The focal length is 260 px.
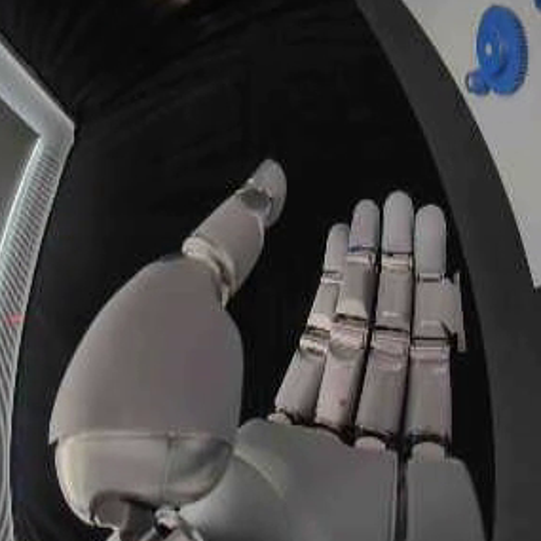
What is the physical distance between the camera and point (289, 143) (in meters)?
0.772

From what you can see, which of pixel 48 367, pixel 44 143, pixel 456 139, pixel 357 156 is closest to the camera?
pixel 456 139

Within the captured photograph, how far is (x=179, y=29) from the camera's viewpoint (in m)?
1.028

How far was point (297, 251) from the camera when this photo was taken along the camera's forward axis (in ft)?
2.205

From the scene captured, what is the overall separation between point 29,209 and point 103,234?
2.591 feet

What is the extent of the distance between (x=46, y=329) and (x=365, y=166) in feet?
4.947

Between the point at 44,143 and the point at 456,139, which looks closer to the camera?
the point at 456,139

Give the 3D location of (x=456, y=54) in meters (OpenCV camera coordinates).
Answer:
(0.206, -0.190, 0.204)

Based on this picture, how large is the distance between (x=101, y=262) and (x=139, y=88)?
0.855m

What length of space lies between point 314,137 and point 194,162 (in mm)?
436

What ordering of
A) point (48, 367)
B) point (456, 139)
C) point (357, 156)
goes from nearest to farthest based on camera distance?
point (456, 139) → point (357, 156) → point (48, 367)

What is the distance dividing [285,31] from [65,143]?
1560mm

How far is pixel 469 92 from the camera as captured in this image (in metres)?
0.189

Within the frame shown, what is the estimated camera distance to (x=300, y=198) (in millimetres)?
710

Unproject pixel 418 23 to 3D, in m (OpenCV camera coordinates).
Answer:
(0.210, -0.275, 0.265)

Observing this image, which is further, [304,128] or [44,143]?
[44,143]

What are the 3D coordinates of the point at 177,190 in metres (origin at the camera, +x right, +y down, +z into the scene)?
(-0.336, -0.233, 0.883)

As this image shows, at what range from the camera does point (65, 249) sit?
107.9 cm

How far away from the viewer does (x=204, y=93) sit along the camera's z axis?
983 millimetres

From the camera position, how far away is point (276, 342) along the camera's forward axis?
0.621 m

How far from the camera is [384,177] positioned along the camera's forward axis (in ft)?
2.112

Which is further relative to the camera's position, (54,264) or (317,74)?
(54,264)

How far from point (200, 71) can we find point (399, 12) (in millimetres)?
996
